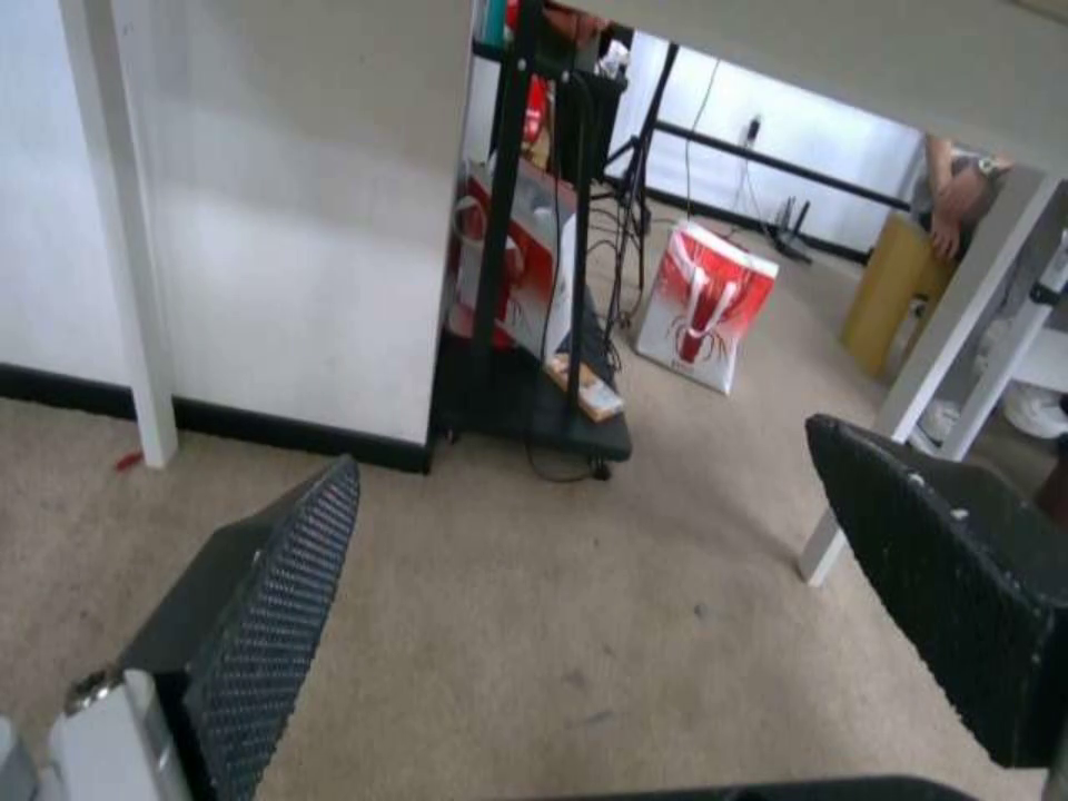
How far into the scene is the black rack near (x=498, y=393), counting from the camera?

1.1 metres

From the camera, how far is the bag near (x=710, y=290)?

1.4 metres

